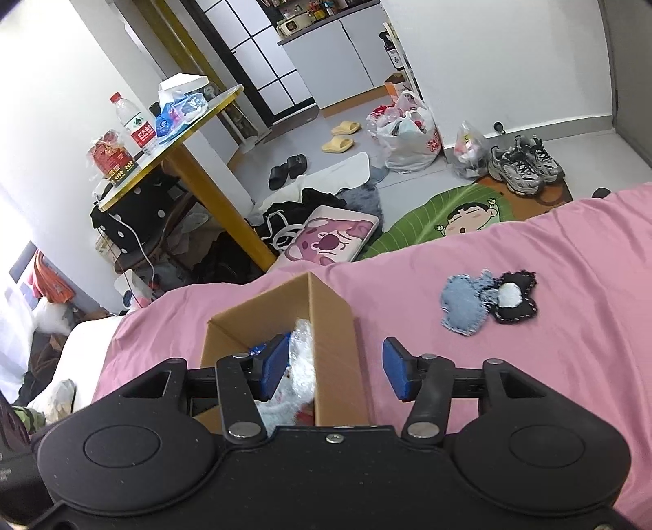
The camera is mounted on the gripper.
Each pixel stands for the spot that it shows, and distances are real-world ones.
The straight-line distance between pixel 336,342 and pixel 294,256 is 31.9 inches.
Comparing pixel 349,246 and pixel 336,342, the smaller distance from the camera belongs to pixel 336,342.
Behind pixel 569,208, at a greater camera distance, sits pixel 487,51, by 20.1 inches.
Seen from the camera, pixel 347,102 lies at a depth of 83.5 inches.
Between pixel 294,256 and pixel 289,38, the object deeper in the scene is pixel 289,38.
The distance from pixel 349,246 to pixel 347,102 is 65.1 inches.
